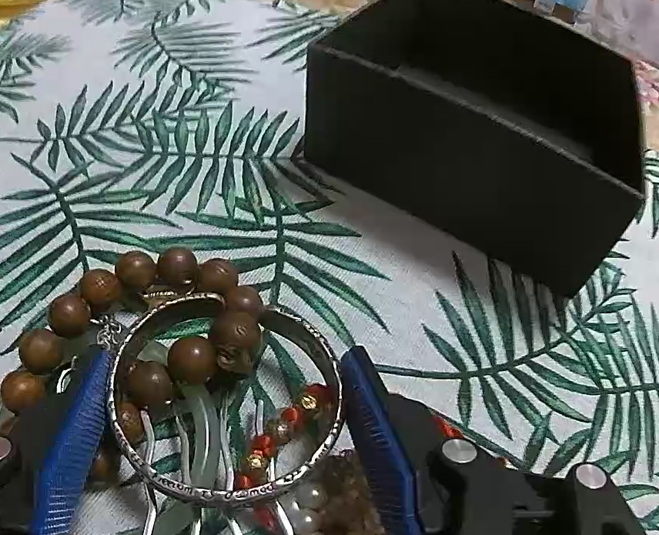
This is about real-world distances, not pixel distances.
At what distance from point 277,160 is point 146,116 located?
0.072 m

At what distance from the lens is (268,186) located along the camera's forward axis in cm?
19.0

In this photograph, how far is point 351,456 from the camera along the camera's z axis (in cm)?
12.2

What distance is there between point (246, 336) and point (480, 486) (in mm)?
76

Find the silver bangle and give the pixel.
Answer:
[225,406]

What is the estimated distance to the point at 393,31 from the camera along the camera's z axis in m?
0.216

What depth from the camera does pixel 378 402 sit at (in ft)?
0.320

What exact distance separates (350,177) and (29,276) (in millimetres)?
132

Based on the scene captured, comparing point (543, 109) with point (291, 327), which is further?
point (543, 109)

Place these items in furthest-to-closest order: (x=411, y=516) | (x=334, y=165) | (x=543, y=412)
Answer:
(x=334, y=165) → (x=543, y=412) → (x=411, y=516)

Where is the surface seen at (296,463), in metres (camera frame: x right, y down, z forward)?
(-0.007, 0.055, 0.126)

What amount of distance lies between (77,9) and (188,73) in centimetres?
15.9

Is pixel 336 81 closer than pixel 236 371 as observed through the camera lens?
No

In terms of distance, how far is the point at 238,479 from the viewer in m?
0.109

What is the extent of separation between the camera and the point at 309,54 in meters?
0.156

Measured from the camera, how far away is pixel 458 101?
0.463 feet

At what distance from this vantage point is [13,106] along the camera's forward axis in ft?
0.688

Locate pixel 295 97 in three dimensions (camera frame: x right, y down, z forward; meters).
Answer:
(-0.015, -0.086, 0.230)
